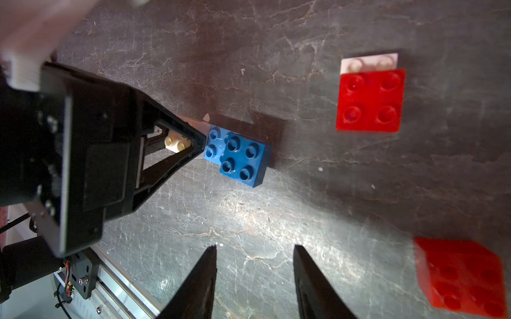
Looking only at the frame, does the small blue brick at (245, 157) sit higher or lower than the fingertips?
In the frame, the small blue brick at (245, 157) appears higher than the fingertips.
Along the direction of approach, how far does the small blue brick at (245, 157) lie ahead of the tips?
It's 5.6cm.
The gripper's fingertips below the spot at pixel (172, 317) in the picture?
No.
